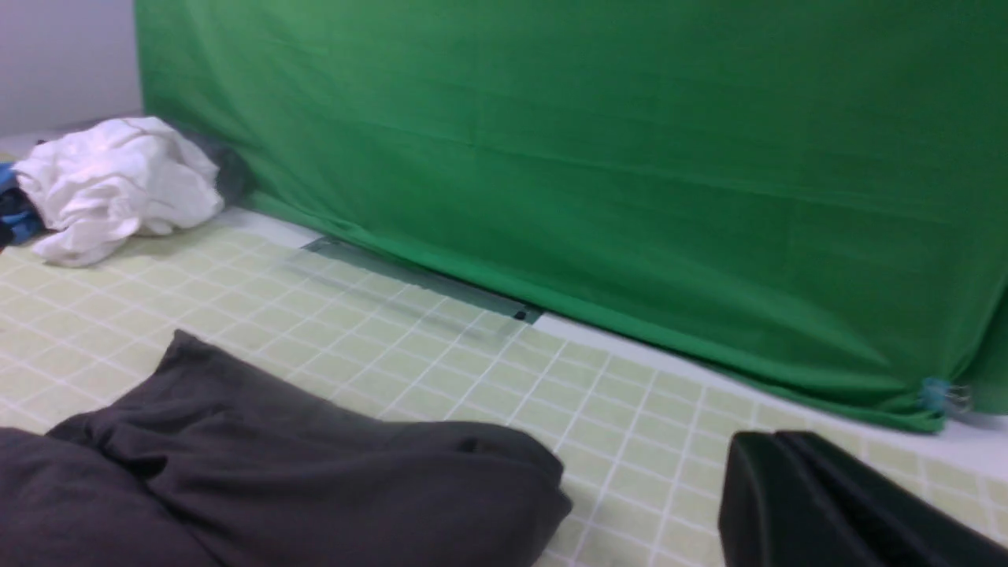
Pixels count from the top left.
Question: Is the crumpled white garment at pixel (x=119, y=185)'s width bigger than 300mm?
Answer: No.

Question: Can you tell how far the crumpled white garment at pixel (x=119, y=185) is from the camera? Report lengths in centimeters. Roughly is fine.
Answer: 78cm.

